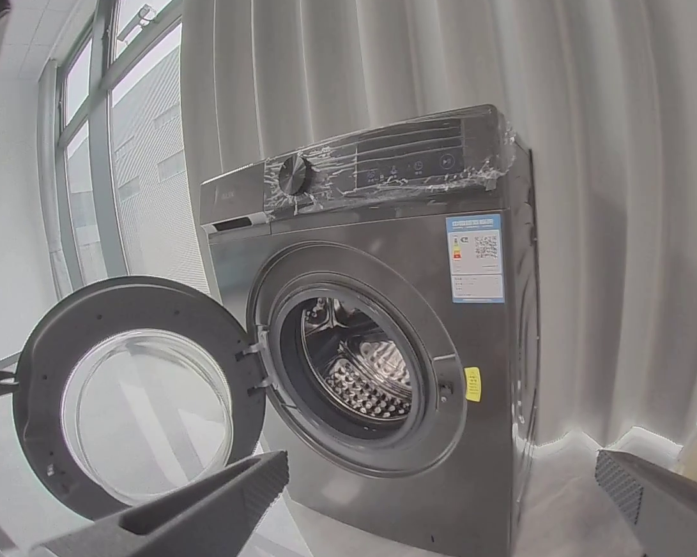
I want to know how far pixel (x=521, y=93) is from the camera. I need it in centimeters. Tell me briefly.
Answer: Close to 64.1 centimetres.
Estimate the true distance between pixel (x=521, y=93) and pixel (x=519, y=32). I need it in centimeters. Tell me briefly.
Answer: They're about 14.4 centimetres apart.
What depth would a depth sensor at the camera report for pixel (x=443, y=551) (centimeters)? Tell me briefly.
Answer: 56.1 centimetres from the camera.
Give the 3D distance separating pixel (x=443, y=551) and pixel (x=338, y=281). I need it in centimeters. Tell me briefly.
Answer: It comes to 61.3 centimetres.
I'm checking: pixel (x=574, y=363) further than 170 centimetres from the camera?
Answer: Nope.
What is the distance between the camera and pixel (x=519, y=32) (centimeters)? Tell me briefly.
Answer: Close to 57.9 centimetres.
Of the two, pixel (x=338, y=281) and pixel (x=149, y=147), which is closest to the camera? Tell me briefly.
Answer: pixel (x=338, y=281)
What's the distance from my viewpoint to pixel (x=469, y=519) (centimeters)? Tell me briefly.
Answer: That's 49.2 centimetres.
